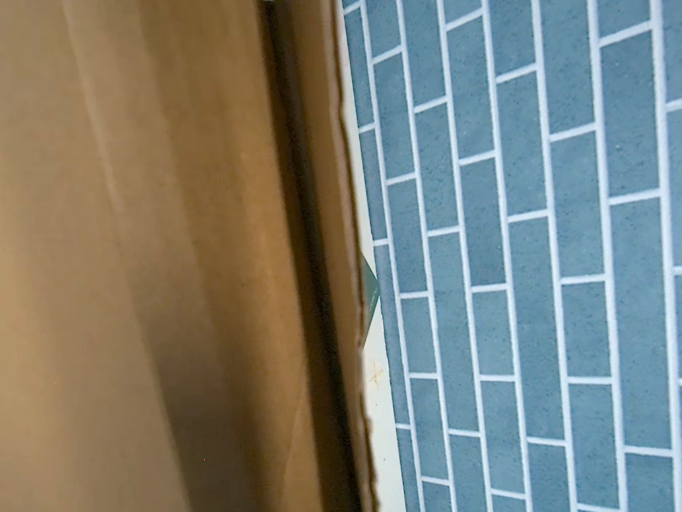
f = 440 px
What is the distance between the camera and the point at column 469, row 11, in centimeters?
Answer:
The depth is 50.2 cm.
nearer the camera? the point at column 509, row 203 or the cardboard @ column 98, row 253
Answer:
The cardboard @ column 98, row 253 is nearer.
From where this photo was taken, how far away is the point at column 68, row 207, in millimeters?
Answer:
Somewhere near 79 mm.
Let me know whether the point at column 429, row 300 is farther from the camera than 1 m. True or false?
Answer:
False
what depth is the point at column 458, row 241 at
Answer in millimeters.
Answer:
About 517 mm.
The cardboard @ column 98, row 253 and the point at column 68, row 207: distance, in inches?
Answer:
Best guess: 0.4 in.
